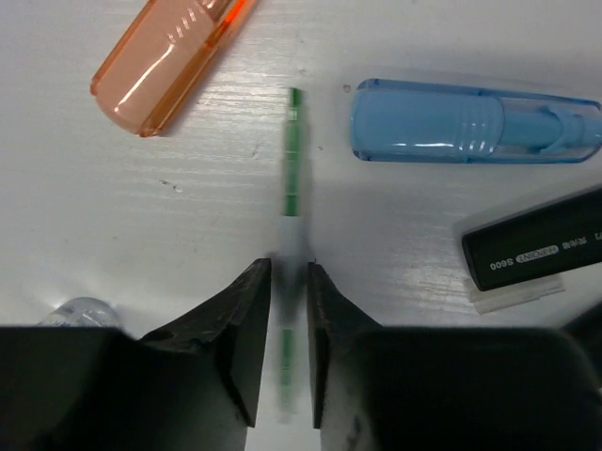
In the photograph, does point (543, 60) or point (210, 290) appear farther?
point (210, 290)

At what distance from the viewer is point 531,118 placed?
0.387 feet

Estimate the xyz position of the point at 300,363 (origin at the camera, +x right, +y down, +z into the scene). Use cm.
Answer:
(0.0, 6.0, 16.5)

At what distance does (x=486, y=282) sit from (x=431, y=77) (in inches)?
3.02

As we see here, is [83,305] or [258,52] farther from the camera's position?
[83,305]

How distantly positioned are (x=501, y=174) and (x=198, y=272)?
0.408ft

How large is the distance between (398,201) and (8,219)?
0.16 m

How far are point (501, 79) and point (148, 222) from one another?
14.2cm

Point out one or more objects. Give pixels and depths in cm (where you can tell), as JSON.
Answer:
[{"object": "clear bottle", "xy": [80, 310]}, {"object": "thin green pen", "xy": [293, 150], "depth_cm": 13.7}, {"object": "orange-capped black highlighter", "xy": [546, 249], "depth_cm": 12.9}]

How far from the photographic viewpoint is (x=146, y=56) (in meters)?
0.12

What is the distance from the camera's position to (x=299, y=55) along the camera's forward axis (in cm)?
12.8

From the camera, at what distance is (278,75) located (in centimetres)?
13.0

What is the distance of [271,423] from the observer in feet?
0.58

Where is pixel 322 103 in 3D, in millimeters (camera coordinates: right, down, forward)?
(8, -45, 132)

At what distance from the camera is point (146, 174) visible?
144mm

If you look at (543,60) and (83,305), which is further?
(83,305)

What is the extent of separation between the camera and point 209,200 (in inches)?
5.73

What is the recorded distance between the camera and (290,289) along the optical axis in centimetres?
15.4
